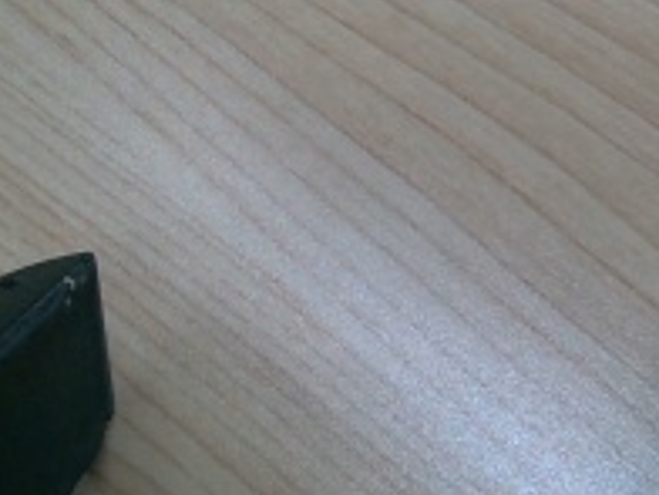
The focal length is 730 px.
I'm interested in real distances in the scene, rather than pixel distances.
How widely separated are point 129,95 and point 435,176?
5.3cm

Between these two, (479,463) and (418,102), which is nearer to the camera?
(479,463)

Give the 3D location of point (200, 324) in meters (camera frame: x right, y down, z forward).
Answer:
(-0.018, 0.011, 0.106)

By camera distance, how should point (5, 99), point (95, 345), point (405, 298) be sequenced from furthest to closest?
point (5, 99) → point (405, 298) → point (95, 345)

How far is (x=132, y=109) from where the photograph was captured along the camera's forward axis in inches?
4.89

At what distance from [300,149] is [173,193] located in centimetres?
2.1

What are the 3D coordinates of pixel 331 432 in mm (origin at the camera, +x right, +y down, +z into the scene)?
(0, 25, 98)

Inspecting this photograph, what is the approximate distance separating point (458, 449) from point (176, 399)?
1.53 inches

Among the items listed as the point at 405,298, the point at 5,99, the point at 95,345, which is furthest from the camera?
the point at 5,99

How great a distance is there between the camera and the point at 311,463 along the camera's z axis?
0.317 feet

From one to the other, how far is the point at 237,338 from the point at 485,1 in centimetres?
7.5

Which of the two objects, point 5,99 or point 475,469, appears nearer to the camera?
point 475,469

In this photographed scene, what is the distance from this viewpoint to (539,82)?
121 mm

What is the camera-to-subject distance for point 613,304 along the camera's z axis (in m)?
0.10

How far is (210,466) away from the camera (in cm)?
9.7

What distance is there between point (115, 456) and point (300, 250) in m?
0.04

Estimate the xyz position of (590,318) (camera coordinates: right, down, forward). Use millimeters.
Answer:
(37, 10, 102)

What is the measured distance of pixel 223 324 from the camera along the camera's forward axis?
0.348 feet

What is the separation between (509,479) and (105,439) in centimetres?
5.4

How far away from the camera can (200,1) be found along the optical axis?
0.440ft

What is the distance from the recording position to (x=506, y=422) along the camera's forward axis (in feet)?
0.32

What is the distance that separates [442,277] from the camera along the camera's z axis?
0.11m

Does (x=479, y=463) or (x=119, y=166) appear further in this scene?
(x=119, y=166)
